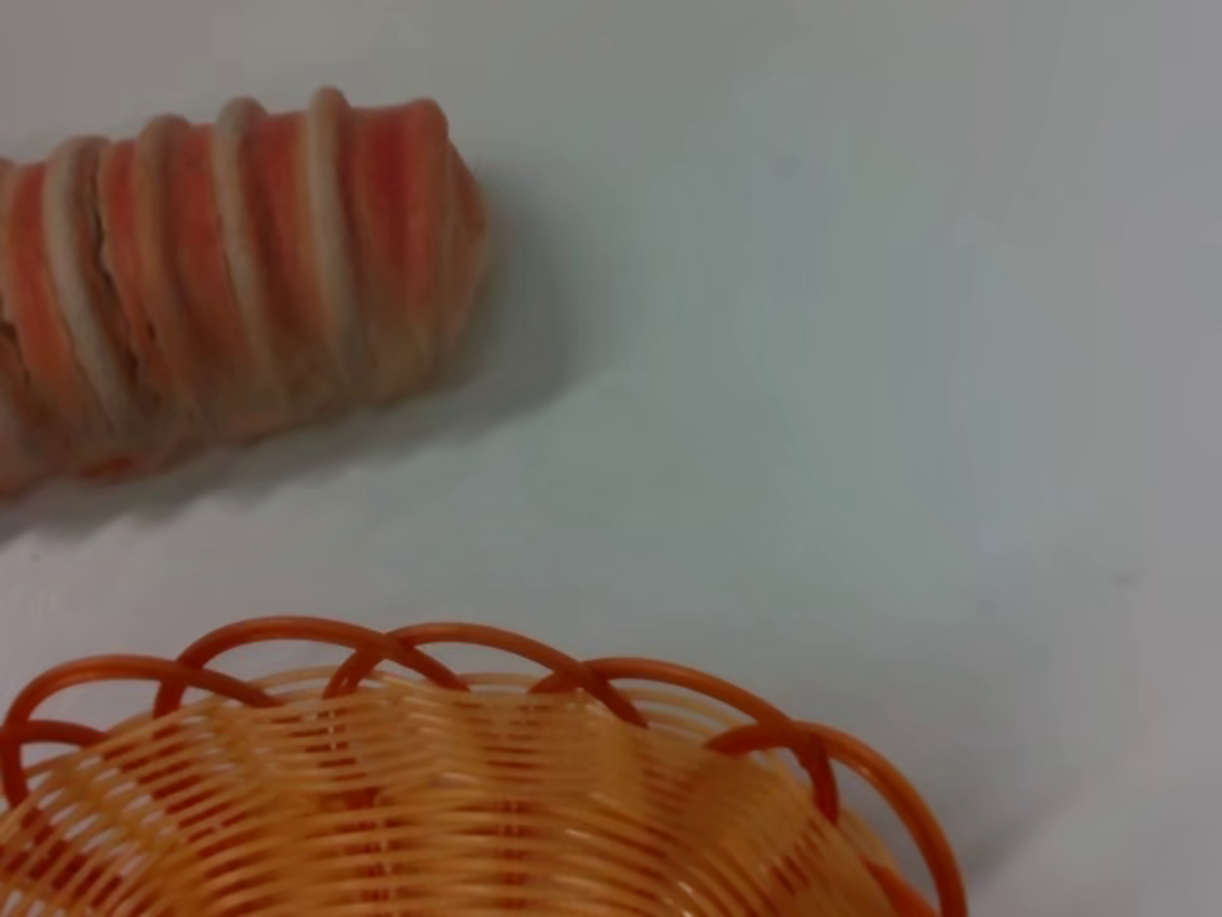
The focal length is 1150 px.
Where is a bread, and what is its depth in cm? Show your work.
Position in the image: (231, 268)
Edges: (192, 123), (261, 437)
Size in pixels = √((261 − 192)² + (437 − 123)²) = 321 px
Real size ≈ 6.0 cm
Depth = focal length × real size / size in pixels = 1150 × 6.0 / 321 = 21.5 cm
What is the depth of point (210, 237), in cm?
20.8
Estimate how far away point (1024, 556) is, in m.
0.218
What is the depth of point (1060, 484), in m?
0.222
